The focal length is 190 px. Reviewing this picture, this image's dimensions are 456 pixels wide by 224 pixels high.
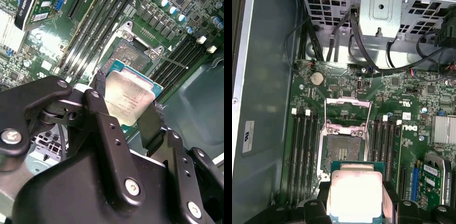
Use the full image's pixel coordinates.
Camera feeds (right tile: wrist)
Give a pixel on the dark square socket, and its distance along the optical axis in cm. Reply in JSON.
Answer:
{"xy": [344, 149], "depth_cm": 28.4}

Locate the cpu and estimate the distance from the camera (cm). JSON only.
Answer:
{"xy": [355, 193], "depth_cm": 14.9}

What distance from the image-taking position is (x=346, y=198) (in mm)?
150

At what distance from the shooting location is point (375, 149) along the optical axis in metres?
0.284

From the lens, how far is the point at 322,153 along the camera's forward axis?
0.285 meters

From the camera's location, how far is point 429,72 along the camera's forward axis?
0.295 metres

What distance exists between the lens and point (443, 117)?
28.0cm

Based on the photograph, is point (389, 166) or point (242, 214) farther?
point (389, 166)

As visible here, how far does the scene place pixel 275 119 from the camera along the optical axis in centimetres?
24.7

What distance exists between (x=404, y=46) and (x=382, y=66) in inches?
1.98

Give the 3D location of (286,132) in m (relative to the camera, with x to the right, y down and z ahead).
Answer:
(-0.088, 0.032, 0.286)

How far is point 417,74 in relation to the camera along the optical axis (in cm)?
29.4

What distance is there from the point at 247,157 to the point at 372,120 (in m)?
0.179

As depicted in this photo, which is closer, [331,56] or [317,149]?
[317,149]

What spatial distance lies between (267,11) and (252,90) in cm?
8.6

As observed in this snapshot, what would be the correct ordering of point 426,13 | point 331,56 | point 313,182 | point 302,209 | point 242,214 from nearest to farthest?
point 302,209, point 242,214, point 426,13, point 313,182, point 331,56

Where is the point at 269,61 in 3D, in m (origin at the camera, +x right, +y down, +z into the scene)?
(-0.085, -0.057, 0.212)

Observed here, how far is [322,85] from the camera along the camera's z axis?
29.2 cm

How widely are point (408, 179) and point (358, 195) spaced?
0.541 ft
